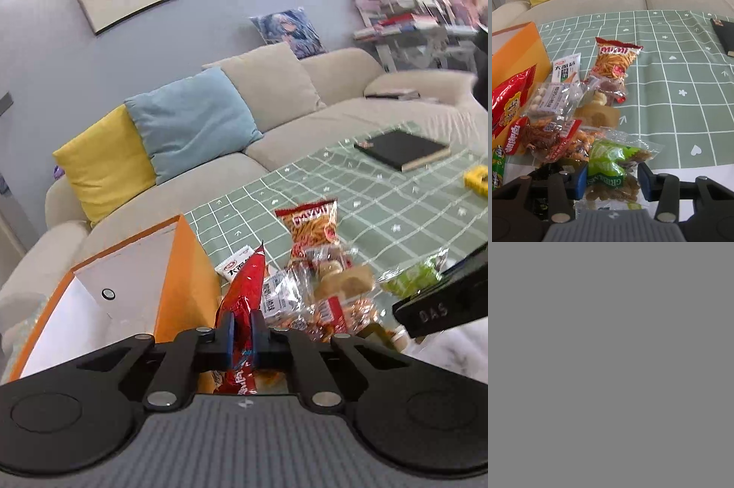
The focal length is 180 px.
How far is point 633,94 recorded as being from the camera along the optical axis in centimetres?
27.2

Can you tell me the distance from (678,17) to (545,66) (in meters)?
0.406

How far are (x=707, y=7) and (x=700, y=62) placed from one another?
15.71 inches

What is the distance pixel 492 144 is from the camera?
22.4 centimetres

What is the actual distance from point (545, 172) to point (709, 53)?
0.363 m

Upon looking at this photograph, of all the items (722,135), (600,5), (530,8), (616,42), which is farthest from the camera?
(530,8)

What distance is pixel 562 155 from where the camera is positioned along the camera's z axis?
192mm

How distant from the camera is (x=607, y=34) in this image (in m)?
0.423

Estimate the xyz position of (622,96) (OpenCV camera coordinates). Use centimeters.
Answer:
(1.4, -3.6, 25.9)

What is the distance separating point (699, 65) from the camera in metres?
0.297

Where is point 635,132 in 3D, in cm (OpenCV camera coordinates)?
(2.9, 1.5, 23.0)

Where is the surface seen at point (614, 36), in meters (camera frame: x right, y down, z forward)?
(0.002, -0.207, 0.408)

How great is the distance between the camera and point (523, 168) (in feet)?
0.721

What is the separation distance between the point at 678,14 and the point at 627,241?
1.956ft

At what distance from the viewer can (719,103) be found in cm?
24.0

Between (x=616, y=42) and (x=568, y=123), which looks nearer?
(x=568, y=123)

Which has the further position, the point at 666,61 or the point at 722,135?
the point at 666,61

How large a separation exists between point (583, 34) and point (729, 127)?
0.409 m

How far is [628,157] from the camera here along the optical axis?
0.409 feet

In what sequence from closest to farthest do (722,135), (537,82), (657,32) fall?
1. (722,135)
2. (537,82)
3. (657,32)

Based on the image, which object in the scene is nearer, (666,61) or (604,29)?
(666,61)

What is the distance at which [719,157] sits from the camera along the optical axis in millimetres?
191

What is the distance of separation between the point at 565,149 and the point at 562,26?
0.489 meters
